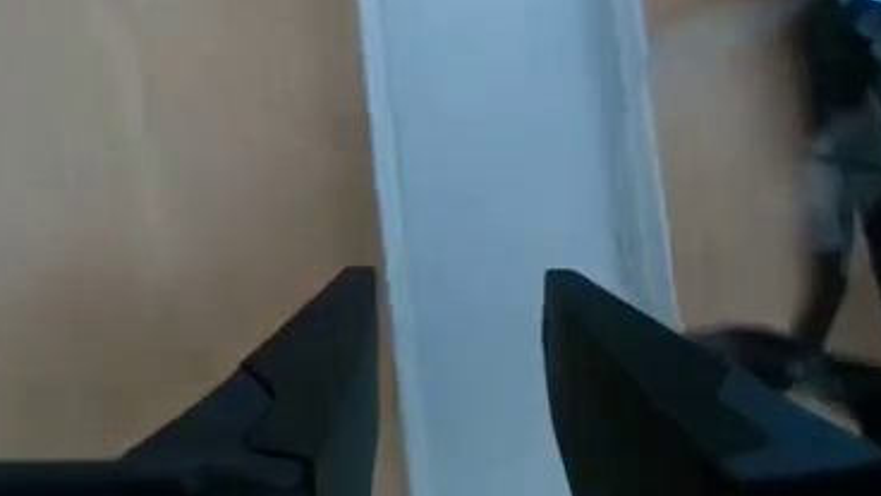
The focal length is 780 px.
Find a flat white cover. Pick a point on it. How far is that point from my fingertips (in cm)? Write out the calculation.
Where the fingertips would meet: pixel (452, 296), depth ≈ 10.9 cm
Flat white cover: pixel (480, 15), depth ≈ 15.1 cm
Forward = object depth − fingertip depth = 15.1 − 10.9 = 4.2 cm
Right of the fingertips ≈ 0.9 cm
Down from the fingertips ≈ -4.7 cm
Distance = √(forward² + right² + down²) = √(4.2² + 0.9² + (-4.7)²) = 6.4 cm
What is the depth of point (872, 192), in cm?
14.8
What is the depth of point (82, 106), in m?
0.142
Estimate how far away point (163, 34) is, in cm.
14.5
